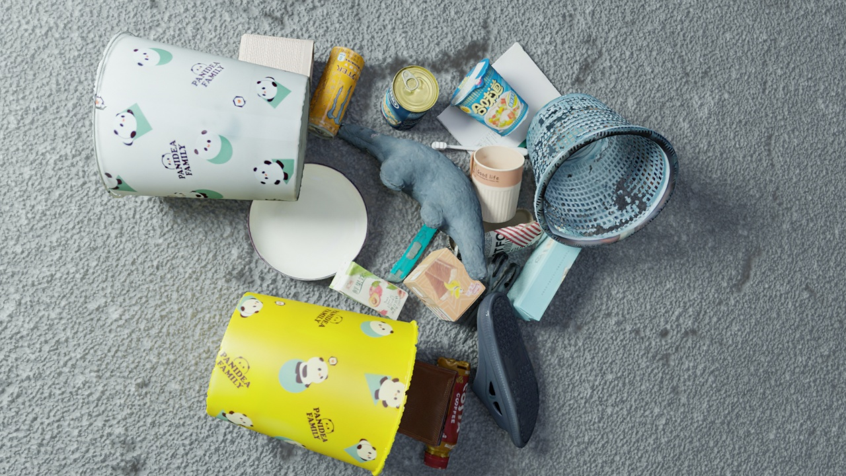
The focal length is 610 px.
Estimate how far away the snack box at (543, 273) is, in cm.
105.2
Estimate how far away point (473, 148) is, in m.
1.057
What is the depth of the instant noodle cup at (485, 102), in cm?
103.6
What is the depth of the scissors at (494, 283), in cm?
103.8
